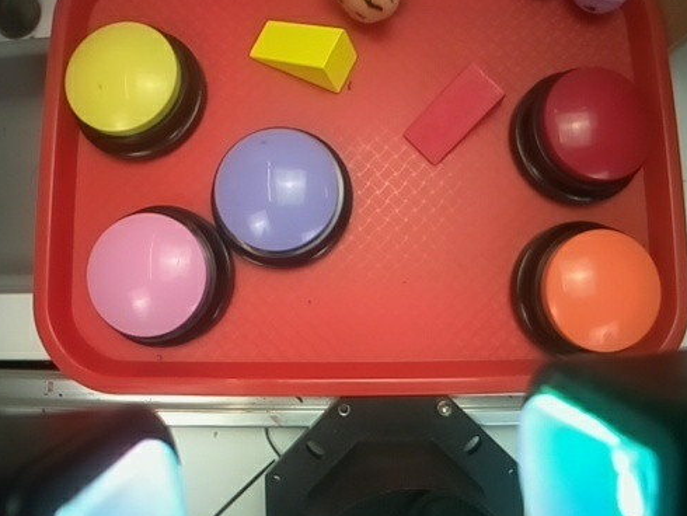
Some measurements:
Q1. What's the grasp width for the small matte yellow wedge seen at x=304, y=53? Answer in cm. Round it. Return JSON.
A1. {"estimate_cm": 3}

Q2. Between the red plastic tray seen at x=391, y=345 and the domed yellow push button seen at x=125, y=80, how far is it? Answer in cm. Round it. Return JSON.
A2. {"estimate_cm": 22}

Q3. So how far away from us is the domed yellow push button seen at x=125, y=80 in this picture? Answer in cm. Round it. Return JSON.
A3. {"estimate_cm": 26}

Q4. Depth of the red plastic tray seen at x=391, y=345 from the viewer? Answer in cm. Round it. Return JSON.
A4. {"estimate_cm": 29}

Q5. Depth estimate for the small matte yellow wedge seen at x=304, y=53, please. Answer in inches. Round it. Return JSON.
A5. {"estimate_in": 11}

